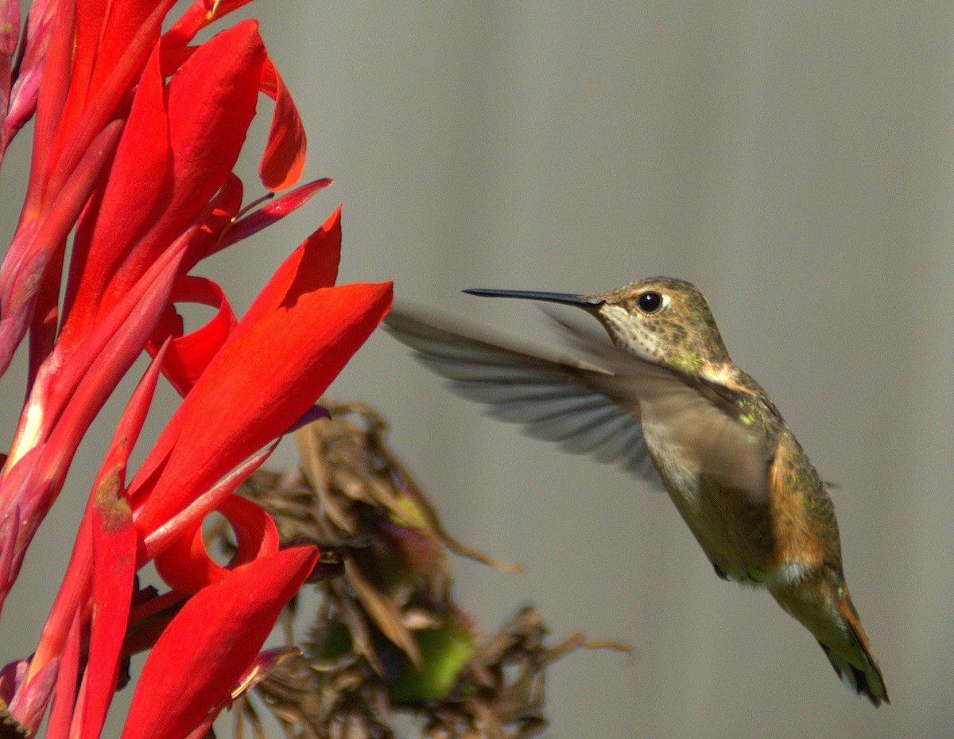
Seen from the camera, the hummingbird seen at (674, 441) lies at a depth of 20 centimetres.
